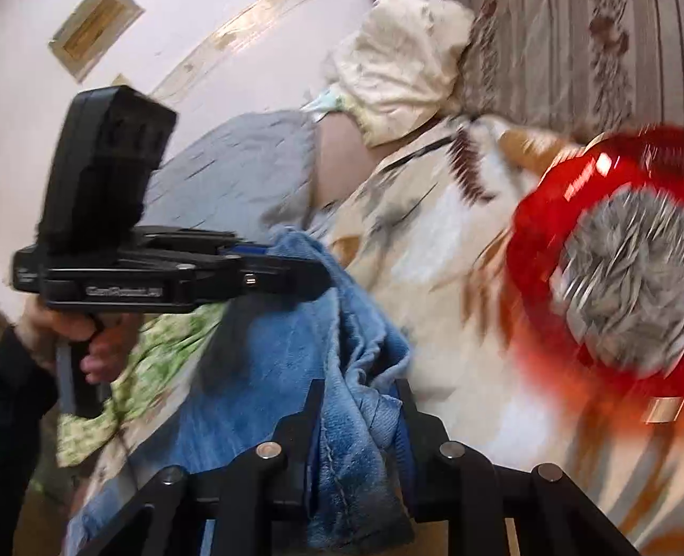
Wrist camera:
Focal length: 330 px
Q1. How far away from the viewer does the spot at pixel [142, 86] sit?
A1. Close to 73.3 cm.

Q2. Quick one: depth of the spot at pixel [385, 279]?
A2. The depth is 32.4 cm.

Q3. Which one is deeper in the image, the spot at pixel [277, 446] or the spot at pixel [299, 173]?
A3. The spot at pixel [299, 173] is deeper.

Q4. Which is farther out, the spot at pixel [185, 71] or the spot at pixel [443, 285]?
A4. My answer is the spot at pixel [185, 71].

